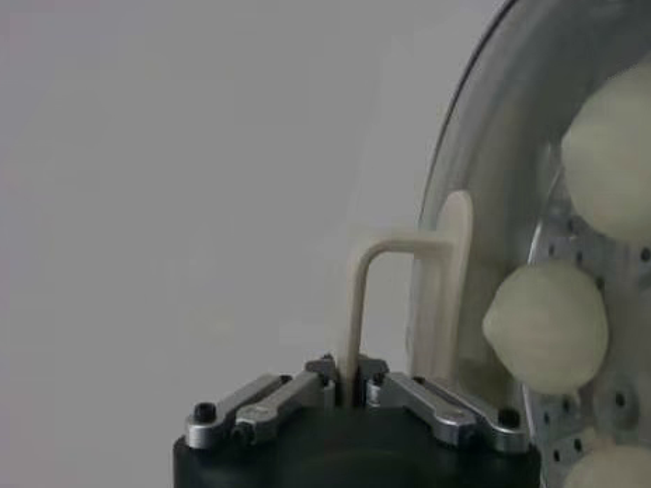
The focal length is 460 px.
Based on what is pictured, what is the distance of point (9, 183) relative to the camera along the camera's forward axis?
0.465 metres

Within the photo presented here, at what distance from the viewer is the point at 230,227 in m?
0.490

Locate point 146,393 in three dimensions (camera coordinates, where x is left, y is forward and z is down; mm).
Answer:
(196, 502, 164)

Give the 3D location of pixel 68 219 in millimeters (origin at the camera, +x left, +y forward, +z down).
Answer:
(265, 474, -25)

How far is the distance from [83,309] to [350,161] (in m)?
0.323

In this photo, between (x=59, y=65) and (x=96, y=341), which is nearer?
(x=59, y=65)

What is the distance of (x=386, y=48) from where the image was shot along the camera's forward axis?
483 millimetres

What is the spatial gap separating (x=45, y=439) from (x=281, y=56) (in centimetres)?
48.4

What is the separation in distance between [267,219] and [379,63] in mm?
201

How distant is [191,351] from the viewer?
501mm

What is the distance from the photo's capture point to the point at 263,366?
1.673ft

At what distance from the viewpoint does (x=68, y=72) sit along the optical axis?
0.458 meters

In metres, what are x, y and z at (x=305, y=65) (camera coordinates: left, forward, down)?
(0.021, 0.477, -0.184)

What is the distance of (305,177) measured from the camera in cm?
49.0

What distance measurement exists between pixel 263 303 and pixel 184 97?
229 millimetres

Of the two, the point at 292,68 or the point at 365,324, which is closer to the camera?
the point at 292,68

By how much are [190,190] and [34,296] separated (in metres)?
0.199

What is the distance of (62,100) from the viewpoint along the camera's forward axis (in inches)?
18.14

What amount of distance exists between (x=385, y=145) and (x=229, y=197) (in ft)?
0.570

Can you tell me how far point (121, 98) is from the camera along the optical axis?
46.6 cm
